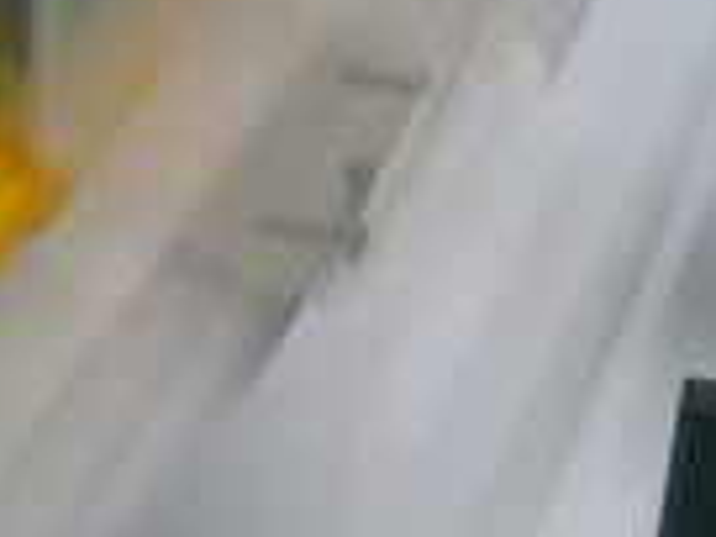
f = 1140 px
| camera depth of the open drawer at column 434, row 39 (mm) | 165 |
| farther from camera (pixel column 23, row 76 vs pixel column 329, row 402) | pixel column 329, row 402 |
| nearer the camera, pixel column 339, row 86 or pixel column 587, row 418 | pixel column 339, row 86 |
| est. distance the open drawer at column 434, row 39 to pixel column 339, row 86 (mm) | 22 |
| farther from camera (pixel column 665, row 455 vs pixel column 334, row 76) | pixel column 665, row 455 |
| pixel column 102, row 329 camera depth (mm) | 241 |
